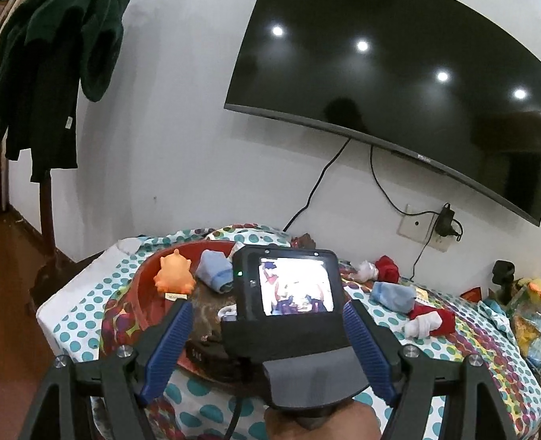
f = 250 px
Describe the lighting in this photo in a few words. Bright indoor lighting
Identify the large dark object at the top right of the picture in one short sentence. It is a large flat-screen TV mounted on the wall.
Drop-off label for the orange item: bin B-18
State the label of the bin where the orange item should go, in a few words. Bin B-18
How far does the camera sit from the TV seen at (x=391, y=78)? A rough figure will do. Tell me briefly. Depth: 44 cm.
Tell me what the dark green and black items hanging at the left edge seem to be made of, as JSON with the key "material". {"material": "fabric"}
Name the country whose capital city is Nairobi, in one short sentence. Nairobi is the capital of Kenya.
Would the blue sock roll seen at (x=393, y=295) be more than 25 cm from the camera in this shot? yes
